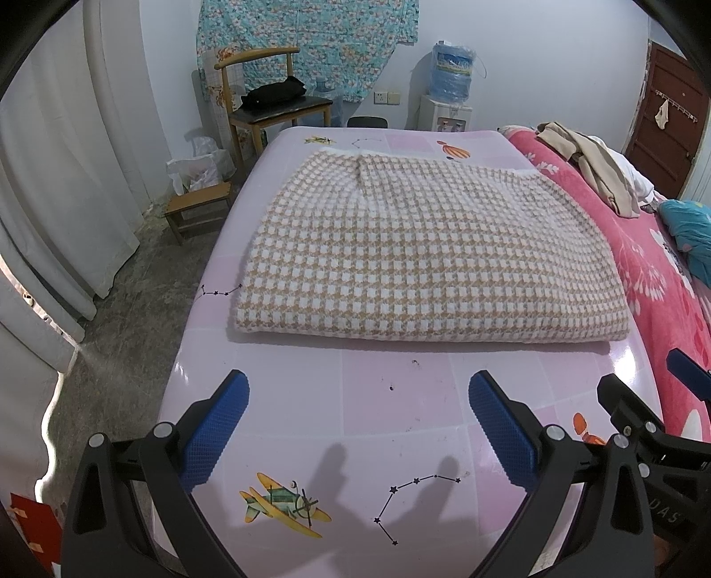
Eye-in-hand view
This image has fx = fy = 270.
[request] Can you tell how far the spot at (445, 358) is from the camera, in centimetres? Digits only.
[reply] 23.5
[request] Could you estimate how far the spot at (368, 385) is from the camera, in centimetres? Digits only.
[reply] 22.1
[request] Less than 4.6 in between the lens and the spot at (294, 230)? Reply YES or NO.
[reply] NO.
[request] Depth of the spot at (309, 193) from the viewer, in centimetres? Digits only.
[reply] 30.0
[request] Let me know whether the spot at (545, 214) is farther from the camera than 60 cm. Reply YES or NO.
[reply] NO.
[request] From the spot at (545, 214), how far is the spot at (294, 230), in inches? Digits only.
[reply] 12.2
